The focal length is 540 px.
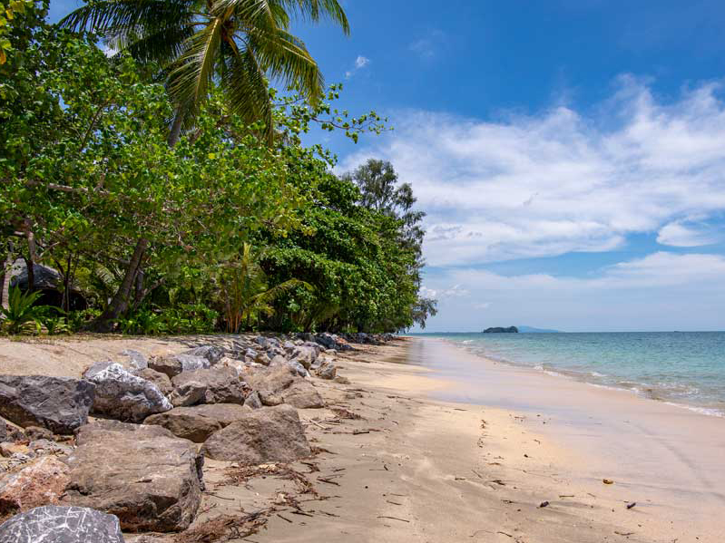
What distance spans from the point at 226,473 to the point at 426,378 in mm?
9633

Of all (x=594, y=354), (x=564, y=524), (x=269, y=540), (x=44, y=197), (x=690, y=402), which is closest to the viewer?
(x=269, y=540)

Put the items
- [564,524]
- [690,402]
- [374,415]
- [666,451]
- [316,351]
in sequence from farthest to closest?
1. [316,351]
2. [690,402]
3. [374,415]
4. [666,451]
5. [564,524]

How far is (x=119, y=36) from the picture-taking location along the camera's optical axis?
45.5 ft

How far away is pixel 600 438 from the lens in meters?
6.30

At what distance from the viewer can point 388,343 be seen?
143ft

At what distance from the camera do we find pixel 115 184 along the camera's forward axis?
8.44m

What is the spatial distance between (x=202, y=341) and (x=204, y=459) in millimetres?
6739

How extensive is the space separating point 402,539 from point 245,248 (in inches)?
521

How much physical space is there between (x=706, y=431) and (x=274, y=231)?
29.7 ft

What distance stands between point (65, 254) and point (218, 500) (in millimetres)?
10178

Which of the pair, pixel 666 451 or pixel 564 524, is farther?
pixel 666 451

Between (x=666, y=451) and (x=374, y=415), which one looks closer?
(x=666, y=451)

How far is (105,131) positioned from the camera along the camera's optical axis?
906 centimetres

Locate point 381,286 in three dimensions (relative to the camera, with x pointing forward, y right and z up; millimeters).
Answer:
(22951, 872, -659)

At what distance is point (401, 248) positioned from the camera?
1338 inches

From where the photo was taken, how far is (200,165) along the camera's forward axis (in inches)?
376

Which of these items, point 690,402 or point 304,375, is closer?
point 304,375

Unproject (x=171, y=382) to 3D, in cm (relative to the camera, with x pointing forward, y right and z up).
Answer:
(605, -200, -118)

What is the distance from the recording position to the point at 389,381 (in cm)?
1150

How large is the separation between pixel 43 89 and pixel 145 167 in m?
2.02

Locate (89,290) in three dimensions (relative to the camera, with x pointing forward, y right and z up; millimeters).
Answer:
(15327, -7118, -509)

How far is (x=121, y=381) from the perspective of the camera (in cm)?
486
